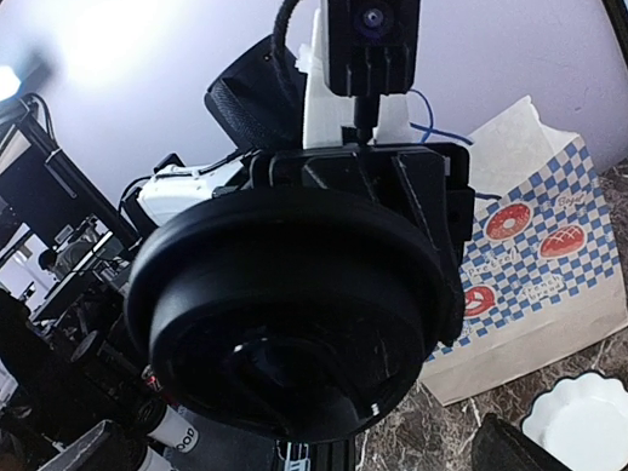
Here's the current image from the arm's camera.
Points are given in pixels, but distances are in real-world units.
How far do you reckon the point at (170, 158) is from the point at (606, 417)? approximately 61.8 centimetres
Estimate how far from the lens the point at (606, 417) is. approximately 35.1 centimetres
Q: distance between the point at (497, 312) and the point at (560, 10)? approximately 53.4 centimetres
